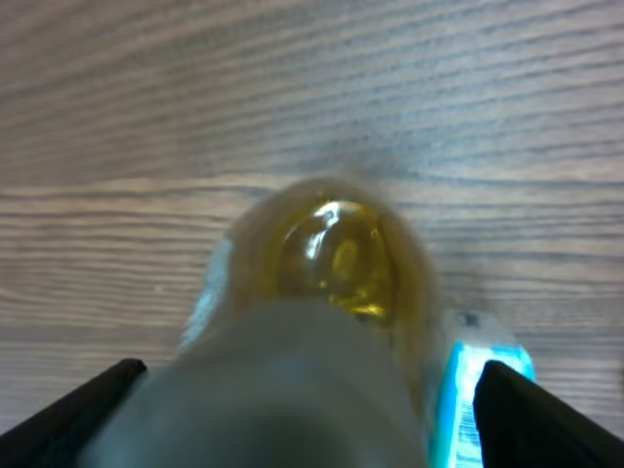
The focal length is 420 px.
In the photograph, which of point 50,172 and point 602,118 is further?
point 50,172

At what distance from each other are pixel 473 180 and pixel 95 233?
181 millimetres

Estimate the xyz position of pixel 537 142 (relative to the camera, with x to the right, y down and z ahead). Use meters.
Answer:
(0.094, -0.038, 0.178)

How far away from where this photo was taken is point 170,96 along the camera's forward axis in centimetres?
19.8

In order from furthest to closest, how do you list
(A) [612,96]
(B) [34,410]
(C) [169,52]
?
(B) [34,410]
(C) [169,52]
(A) [612,96]

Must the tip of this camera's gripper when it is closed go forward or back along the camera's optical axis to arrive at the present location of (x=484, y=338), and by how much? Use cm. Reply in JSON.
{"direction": "forward", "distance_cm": 4.5}

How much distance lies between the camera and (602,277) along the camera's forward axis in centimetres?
17.8

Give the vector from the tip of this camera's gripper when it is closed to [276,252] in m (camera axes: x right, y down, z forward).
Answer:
(-0.014, -0.025, 0.099)

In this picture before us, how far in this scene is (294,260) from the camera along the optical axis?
19.2 centimetres

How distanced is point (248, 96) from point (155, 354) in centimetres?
13.4

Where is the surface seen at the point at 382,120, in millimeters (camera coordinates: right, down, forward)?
(31, -50, 186)

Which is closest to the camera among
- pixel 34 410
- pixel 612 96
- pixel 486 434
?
pixel 486 434

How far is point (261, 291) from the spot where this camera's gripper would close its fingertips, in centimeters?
10.1

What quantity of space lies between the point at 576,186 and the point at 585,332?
0.204 ft

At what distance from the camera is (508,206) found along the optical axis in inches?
7.13

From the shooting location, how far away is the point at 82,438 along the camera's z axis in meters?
0.069

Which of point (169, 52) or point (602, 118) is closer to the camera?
point (602, 118)

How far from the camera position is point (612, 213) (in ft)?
0.576

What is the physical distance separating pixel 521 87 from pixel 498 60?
0.049 feet

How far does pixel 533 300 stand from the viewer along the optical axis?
7.18 inches

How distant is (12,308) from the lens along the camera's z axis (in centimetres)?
21.9

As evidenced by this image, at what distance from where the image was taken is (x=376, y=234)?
0.616ft

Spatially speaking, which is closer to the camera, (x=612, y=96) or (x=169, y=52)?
(x=612, y=96)

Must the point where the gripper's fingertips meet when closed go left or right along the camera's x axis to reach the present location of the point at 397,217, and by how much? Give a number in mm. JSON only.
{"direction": "right", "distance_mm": 40}

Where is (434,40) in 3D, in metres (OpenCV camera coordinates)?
(0.052, -0.082, 0.180)

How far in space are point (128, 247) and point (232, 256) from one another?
0.177 ft

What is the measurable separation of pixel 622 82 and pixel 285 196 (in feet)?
0.480
